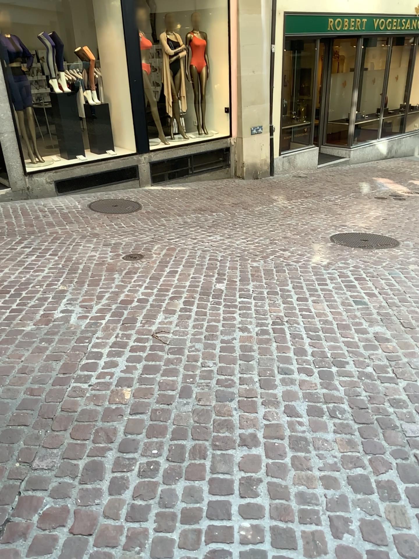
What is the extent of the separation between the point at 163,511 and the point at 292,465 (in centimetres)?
55

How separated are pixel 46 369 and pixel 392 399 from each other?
5.91 feet

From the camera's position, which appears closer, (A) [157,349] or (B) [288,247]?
(A) [157,349]

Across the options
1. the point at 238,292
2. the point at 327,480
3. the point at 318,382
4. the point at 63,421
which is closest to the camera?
the point at 327,480

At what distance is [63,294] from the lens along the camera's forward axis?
11.1ft

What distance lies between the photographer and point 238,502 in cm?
174

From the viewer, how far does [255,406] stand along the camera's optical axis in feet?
7.35

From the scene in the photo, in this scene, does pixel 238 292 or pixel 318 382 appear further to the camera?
pixel 238 292

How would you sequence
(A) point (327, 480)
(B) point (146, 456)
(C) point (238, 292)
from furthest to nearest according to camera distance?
1. (C) point (238, 292)
2. (B) point (146, 456)
3. (A) point (327, 480)

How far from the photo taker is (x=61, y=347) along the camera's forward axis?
270 centimetres

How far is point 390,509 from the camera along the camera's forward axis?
5.62 ft

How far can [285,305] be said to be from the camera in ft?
10.8

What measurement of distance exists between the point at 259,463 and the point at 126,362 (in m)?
0.98

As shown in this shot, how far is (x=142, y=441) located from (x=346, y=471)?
2.84ft

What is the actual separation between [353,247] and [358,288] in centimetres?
107

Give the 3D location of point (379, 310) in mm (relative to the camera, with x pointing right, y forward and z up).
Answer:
(1175, 3219, -223)

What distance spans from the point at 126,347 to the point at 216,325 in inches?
23.7

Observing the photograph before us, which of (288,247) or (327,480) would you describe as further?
(288,247)

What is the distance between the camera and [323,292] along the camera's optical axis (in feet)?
11.5

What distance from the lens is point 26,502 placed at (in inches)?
69.6

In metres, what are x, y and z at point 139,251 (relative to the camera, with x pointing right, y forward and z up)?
(-0.67, 4.39, 0.25)

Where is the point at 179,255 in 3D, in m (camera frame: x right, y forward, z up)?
(-0.29, 4.28, 0.21)

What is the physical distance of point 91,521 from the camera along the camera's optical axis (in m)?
1.68
